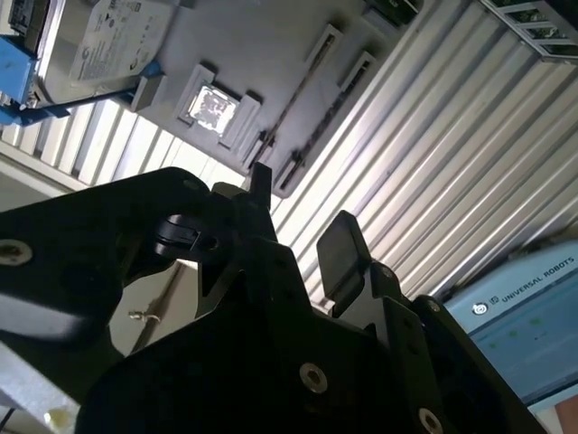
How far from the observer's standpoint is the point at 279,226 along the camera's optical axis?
15.57 inches

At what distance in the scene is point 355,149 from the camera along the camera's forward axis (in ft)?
1.16

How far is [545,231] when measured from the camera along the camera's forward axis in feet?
1.26

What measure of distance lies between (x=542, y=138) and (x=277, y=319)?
37.5 cm

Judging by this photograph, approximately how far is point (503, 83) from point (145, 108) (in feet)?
1.08

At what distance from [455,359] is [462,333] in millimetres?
12

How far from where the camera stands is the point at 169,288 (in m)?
0.63

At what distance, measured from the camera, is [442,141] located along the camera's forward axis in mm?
345

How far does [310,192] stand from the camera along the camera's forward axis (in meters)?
0.38

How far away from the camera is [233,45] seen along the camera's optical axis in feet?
1.00

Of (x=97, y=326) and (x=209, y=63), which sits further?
(x=209, y=63)

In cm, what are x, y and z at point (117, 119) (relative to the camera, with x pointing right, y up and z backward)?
(-16.7, 9.5, -34.8)

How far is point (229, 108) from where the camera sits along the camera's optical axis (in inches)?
12.57

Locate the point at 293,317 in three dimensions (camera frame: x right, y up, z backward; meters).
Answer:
(0.001, -0.021, -0.074)

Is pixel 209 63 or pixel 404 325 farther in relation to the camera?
pixel 209 63

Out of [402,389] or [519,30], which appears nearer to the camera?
[402,389]

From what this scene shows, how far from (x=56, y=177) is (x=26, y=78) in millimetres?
233

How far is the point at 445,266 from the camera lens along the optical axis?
1.342 ft

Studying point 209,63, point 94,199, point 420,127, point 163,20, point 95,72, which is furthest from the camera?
point 420,127

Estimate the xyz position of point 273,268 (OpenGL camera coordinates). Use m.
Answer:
(-0.004, -0.013, -0.086)

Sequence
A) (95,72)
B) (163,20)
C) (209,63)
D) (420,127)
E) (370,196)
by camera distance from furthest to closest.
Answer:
(370,196), (420,127), (209,63), (163,20), (95,72)

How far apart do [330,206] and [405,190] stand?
0.262 ft

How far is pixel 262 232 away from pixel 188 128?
0.857 ft
